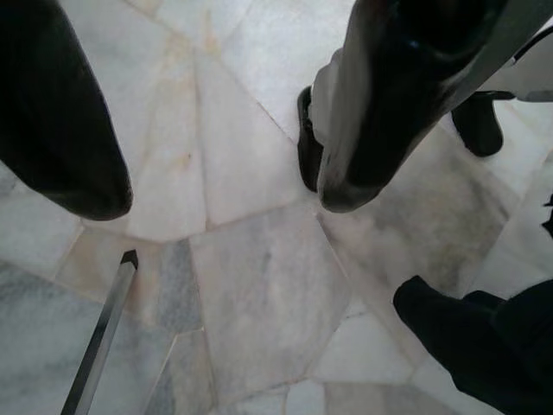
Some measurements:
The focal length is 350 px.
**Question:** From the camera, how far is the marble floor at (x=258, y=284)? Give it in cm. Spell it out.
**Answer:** sixty-four centimetres

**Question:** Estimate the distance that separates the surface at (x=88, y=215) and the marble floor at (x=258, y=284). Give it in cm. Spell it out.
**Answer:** fifty-seven centimetres

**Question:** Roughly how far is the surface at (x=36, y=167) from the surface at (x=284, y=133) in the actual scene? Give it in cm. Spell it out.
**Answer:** sixty-one centimetres

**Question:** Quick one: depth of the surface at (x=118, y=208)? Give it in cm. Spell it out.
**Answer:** ten centimetres

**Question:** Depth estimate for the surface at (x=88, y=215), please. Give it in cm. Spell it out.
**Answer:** nine centimetres

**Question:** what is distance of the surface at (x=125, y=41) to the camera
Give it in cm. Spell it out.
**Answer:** sixty-seven centimetres

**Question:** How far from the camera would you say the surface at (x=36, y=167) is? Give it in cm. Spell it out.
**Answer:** seven centimetres

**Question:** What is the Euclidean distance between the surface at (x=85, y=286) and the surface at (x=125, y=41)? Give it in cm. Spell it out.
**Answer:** forty-seven centimetres

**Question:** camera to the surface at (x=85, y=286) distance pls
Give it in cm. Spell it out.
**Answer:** sixty-four centimetres

